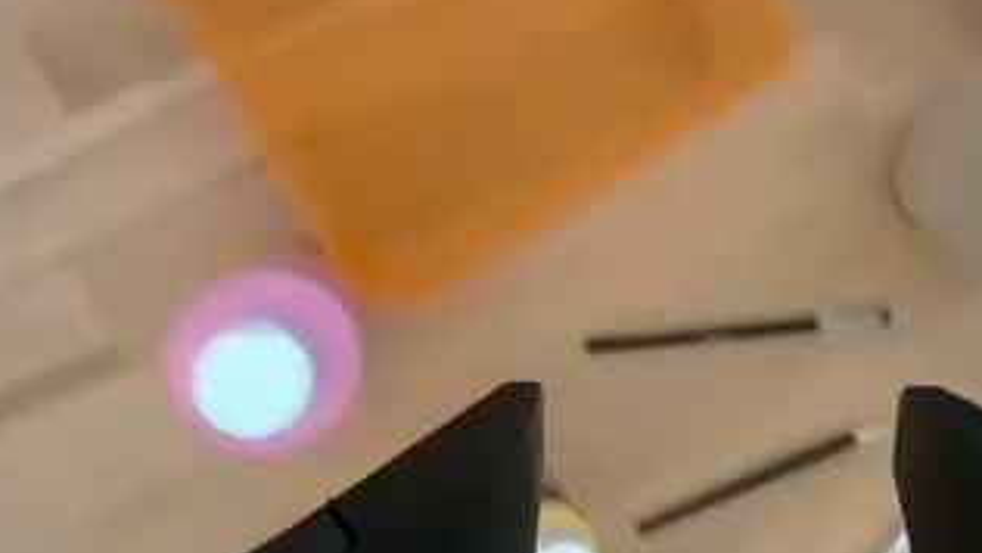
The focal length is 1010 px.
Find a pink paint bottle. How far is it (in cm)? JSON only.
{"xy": [259, 365], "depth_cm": 23.7}
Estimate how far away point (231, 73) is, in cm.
38.3
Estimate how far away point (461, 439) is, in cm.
8.9
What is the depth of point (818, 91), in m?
0.443
